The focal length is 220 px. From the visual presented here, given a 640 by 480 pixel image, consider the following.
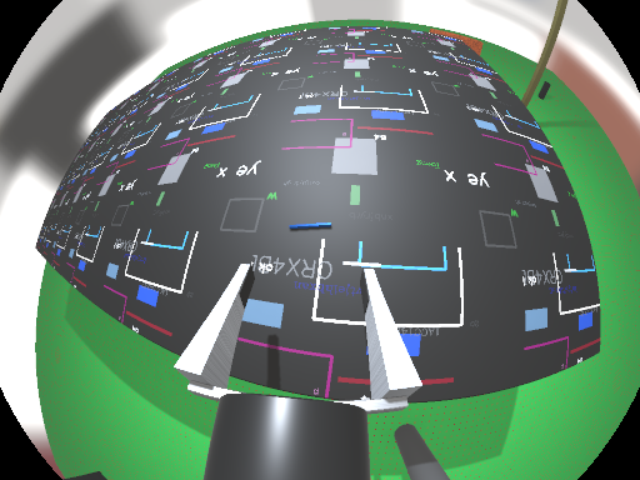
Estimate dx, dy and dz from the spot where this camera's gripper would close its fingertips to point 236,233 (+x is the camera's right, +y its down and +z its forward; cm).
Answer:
(-8.1, -3.1, 7.7)

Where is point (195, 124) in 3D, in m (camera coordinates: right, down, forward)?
(-0.245, -0.227, 0.341)

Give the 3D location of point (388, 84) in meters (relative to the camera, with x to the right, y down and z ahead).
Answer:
(0.120, -0.274, 0.305)

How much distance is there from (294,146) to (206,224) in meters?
0.147

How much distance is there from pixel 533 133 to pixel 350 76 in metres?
0.367

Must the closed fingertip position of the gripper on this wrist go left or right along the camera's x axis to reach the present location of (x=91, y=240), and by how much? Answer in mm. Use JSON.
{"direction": "left", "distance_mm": 473}

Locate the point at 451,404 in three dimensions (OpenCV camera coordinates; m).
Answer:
(0.516, 0.643, 0.575)

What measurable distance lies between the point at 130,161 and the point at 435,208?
1.965ft

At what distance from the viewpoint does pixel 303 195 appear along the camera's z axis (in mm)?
232

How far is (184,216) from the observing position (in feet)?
0.819

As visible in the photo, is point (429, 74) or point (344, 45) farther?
point (344, 45)

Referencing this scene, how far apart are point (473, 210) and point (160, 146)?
0.539m

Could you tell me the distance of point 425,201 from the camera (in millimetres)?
210

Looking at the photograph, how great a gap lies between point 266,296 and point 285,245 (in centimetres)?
5.3

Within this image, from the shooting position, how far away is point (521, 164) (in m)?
0.211

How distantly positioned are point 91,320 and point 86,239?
1507 mm

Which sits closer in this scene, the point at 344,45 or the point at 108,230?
the point at 108,230

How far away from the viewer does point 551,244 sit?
16.3cm

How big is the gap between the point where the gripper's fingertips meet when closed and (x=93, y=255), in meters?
0.454

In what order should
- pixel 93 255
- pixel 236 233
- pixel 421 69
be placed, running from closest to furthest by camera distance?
pixel 236 233, pixel 93 255, pixel 421 69

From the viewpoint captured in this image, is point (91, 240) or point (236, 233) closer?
point (236, 233)

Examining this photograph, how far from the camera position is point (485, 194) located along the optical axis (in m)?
0.202

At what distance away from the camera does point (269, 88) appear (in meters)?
0.347

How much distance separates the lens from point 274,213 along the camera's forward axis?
9.02 inches

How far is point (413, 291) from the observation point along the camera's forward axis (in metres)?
0.178

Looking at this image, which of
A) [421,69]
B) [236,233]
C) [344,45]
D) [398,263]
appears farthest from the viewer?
[344,45]
